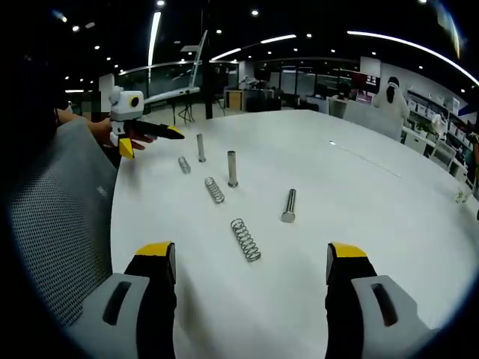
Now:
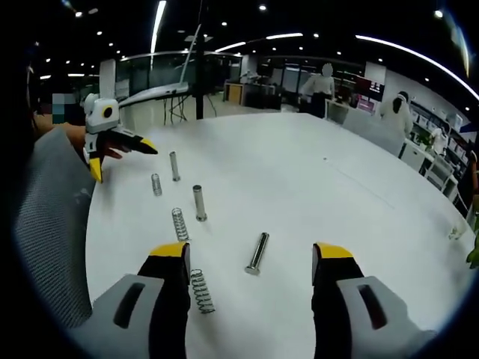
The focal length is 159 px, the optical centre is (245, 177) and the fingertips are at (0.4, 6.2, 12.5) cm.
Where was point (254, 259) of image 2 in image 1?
[288, 207]
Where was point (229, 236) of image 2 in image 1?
[261, 195]
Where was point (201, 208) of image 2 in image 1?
[234, 172]
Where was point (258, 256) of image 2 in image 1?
[291, 205]
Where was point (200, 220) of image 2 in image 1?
[232, 186]
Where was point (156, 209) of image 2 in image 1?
[188, 183]
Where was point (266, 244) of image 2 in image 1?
[295, 196]
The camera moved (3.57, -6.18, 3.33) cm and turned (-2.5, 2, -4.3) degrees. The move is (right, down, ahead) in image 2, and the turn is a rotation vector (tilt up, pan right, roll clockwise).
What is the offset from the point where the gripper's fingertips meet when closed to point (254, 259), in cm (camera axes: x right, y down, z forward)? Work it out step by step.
Same point in image 1: (288, 207)
Lens distortion: too large to triangulate
Estimated depth: about 17.1 cm
Right of the camera: about 1.2 cm
Down from the camera: about 9.8 cm
From the fingertips = (right, down, depth) - fingertips = (1.2, 9.8, 17.1) - (0.4, 6.2, 12.5) = (0.8, 3.6, 4.6) cm
If I closed now, would that point be between the fingertips? no
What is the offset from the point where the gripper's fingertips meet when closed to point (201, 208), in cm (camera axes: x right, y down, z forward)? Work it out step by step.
Same point in image 1: (234, 172)
Lens distortion: small
With the camera's turn undone = (234, 172) rotated by (2.5, -2, 4.3) degrees = (229, 164)
Disparity in y = 164 - 208 = -44 px
Pixels from centre = 164 - 177 = -13 px
Depth = (focal length * move down - pixels from centre * move ahead) / disparity = (159 * (-6.18) - (-13) * 3.33) / (-44) = (-982.62 - (-43.29)) / (-44) = -939.33 / (-44) = 21.3 cm
Right of the camera: about -6.1 cm
Down from the camera: about 4.3 cm
From the fingertips = (right, down, depth) - fingertips = (-6.1, 4.3, 21.3) - (0.4, 6.2, 12.5) = (-6.5, -1.9, 8.8) cm
If I closed now, would that point be between the fingertips? no
